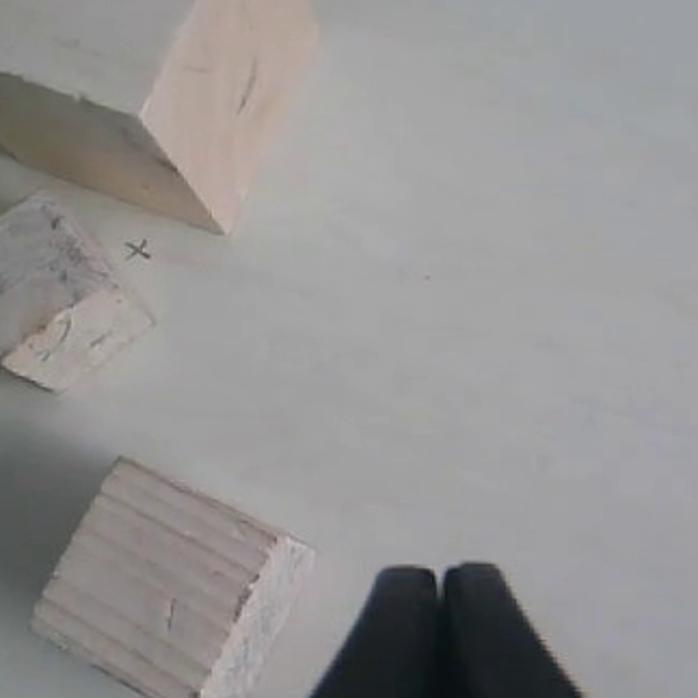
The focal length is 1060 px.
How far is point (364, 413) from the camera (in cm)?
33.0
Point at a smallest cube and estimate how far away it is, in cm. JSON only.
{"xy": [48, 290], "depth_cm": 30.7}
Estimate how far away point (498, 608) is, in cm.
10.4
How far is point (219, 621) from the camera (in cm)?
26.8
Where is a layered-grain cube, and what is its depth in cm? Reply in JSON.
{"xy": [173, 588], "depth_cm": 27.2}
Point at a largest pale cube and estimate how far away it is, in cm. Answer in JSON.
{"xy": [109, 35], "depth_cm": 28.0}
